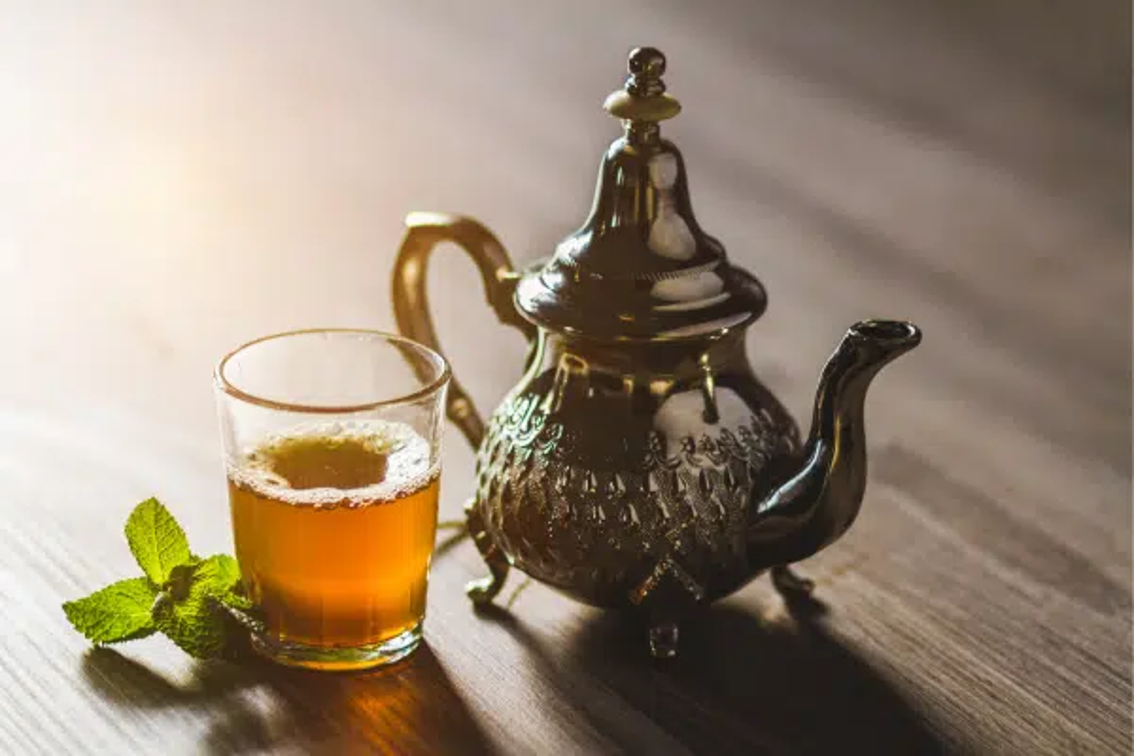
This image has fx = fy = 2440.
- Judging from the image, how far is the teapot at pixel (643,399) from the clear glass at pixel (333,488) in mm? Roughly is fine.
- 99 mm
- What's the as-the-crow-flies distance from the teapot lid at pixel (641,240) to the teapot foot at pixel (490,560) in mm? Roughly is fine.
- 125 mm
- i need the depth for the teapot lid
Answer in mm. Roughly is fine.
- 743 mm
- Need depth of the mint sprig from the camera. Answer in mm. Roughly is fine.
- 767 mm
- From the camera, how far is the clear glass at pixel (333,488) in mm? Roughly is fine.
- 746 mm
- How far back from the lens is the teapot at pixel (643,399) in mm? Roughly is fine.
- 748 mm
